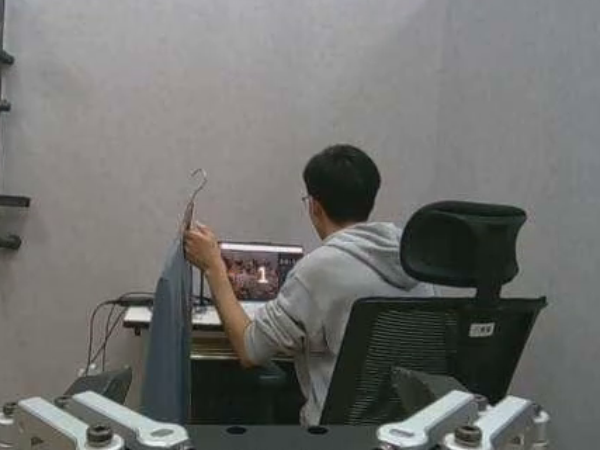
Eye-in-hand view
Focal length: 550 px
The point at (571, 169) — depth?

Somewhere near 1.68 metres.

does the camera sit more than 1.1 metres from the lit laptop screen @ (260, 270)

yes

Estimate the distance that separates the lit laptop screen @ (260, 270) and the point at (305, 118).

I get 0.68 metres.

